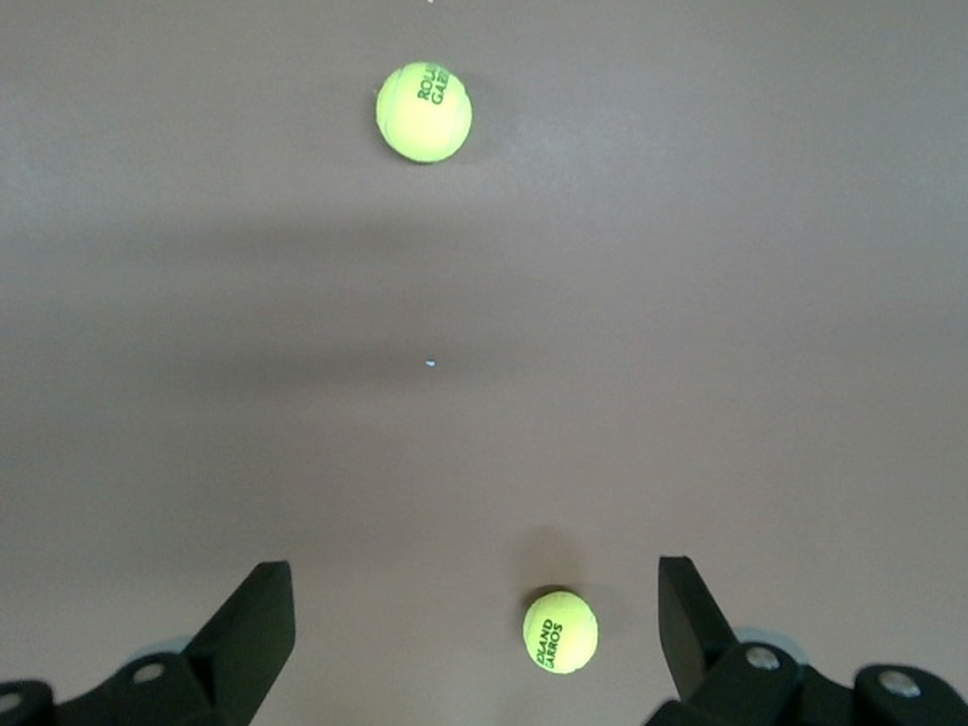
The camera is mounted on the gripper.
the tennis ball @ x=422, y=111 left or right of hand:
left
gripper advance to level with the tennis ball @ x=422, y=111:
29 centimeters
